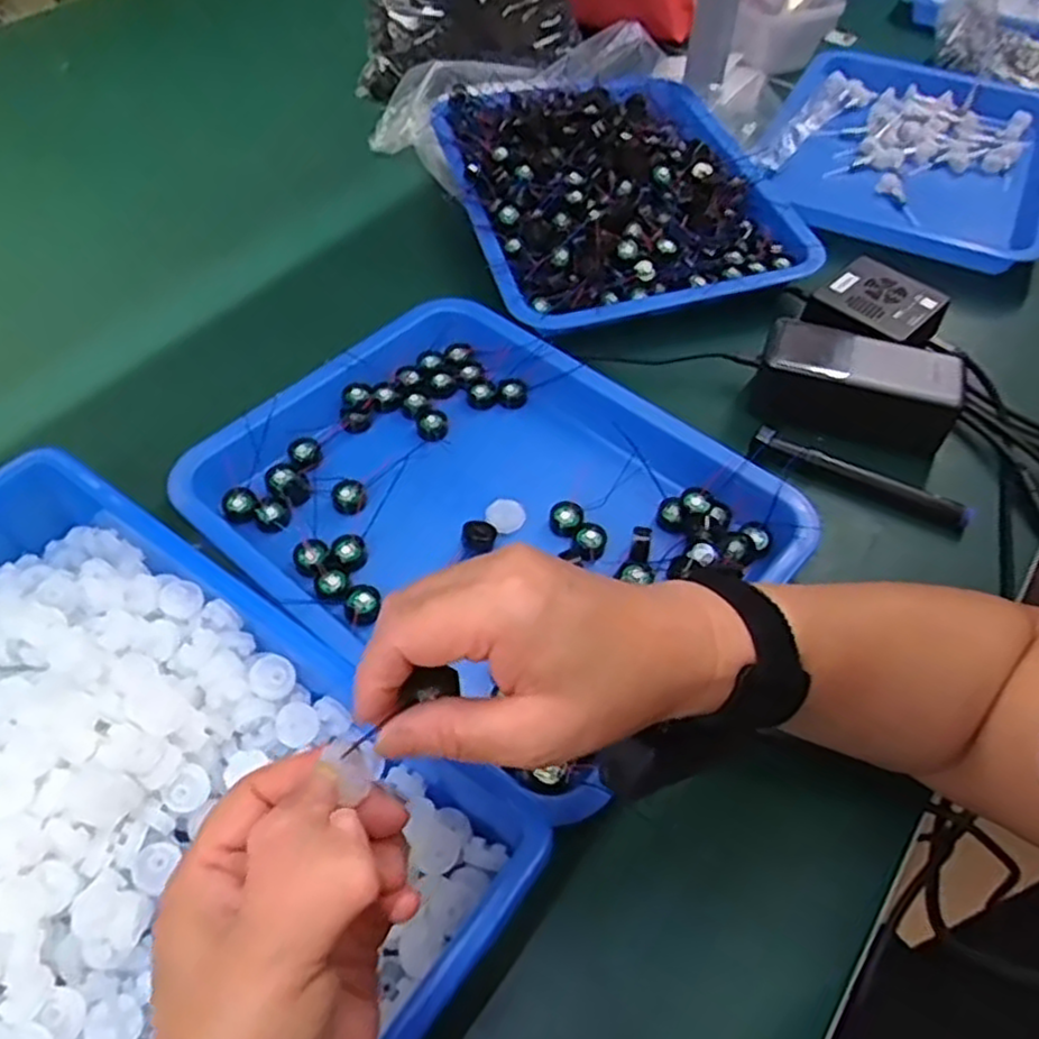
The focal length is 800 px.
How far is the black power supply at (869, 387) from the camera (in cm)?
55.0
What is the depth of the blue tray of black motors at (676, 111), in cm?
68.6
